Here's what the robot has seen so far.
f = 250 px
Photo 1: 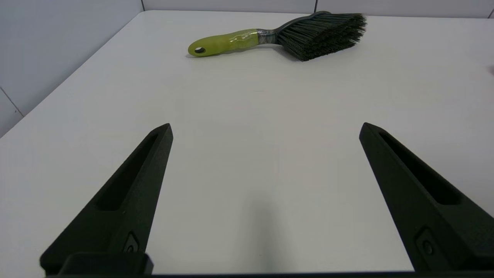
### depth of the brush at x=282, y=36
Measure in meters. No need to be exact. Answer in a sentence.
From the viewpoint of this photo, the brush at x=282, y=36 is 0.42 meters away.

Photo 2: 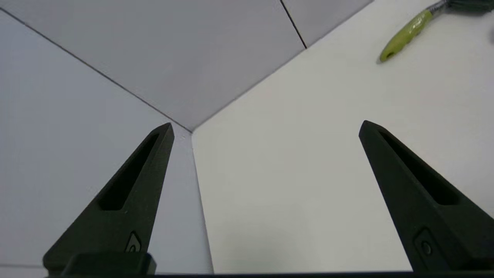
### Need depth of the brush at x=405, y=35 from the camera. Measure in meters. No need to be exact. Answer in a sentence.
From the viewpoint of this photo, the brush at x=405, y=35 is 0.47 meters away.

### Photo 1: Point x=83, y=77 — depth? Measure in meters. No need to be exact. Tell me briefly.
Measured from the camera, point x=83, y=77 is 0.36 meters away.

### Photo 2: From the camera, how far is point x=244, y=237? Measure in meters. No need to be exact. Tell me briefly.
The scene depth at point x=244, y=237 is 0.50 meters.

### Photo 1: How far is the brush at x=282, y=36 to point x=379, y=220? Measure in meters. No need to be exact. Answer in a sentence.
A string stretched from the brush at x=282, y=36 to point x=379, y=220 would measure 0.33 meters.

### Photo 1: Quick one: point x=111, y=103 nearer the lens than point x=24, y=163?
no

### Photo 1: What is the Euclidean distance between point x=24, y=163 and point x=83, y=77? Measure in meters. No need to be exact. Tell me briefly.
distance from point x=24, y=163 to point x=83, y=77 is roughly 0.17 meters

